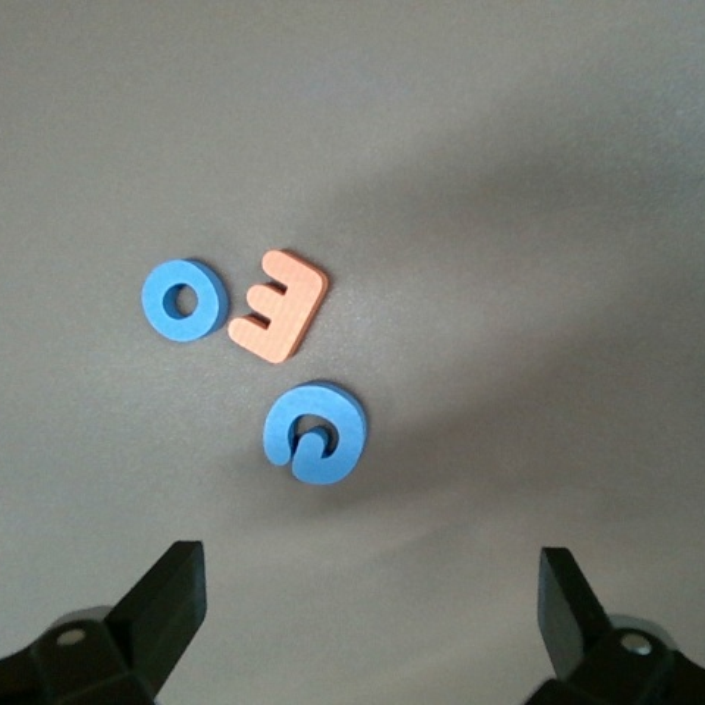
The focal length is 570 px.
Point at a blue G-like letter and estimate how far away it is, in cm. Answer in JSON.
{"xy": [317, 466], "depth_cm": 18.2}
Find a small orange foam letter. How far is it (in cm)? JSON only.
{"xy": [291, 309], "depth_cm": 17.4}
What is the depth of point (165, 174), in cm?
17.6
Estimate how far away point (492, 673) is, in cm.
19.3
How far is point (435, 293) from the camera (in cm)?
17.5
